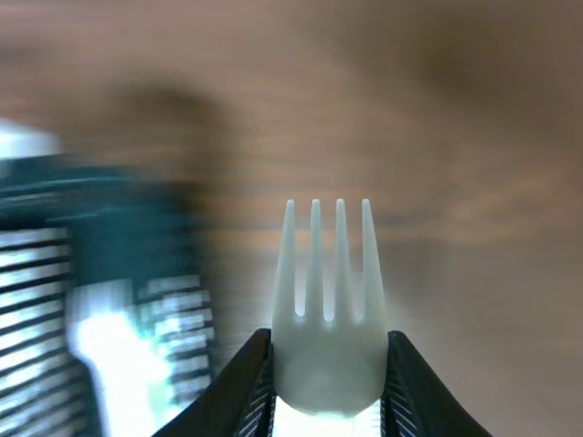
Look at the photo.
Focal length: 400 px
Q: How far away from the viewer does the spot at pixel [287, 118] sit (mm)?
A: The camera is 270 millimetres from the spot at pixel [287, 118].
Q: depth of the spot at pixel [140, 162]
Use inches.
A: Roughly 11.5 inches.
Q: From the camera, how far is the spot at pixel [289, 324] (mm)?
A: I'd estimate 97 millimetres.
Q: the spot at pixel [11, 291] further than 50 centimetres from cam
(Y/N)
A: N
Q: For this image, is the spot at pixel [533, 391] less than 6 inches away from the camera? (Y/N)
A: N
